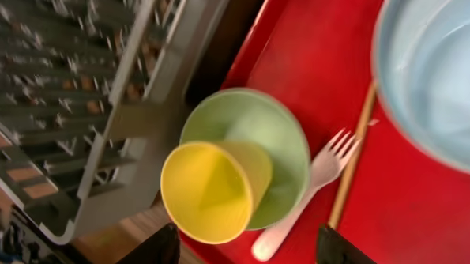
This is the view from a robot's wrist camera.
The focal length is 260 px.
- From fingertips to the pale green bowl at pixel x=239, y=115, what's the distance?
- The distance separating the pale green bowl at pixel x=239, y=115 from the fingertips is 15cm.
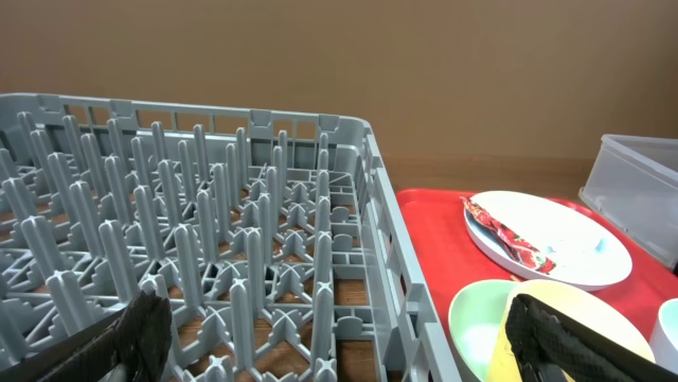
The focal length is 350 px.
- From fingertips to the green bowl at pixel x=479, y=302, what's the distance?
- The distance separating the green bowl at pixel x=479, y=302 from the fingertips is 24cm.
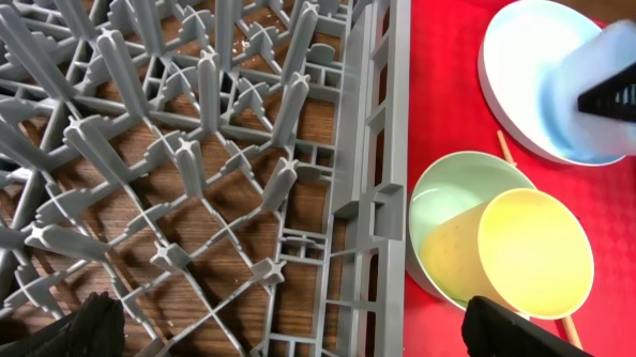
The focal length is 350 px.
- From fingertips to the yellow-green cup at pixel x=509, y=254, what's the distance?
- The distance separating the yellow-green cup at pixel x=509, y=254 from the fingertips is 19cm.
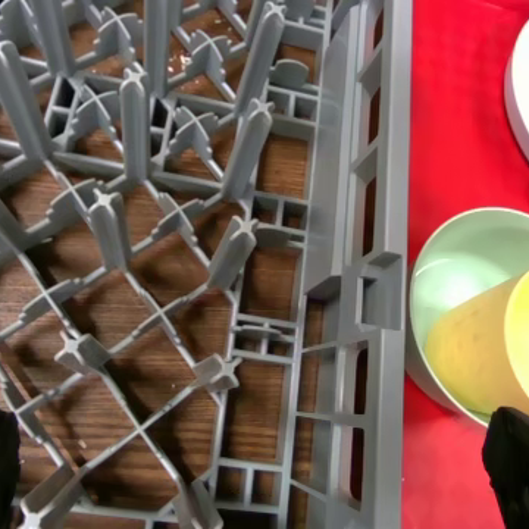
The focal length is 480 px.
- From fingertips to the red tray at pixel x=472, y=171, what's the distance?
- The distance separating the red tray at pixel x=472, y=171 from the fingertips is 29cm.
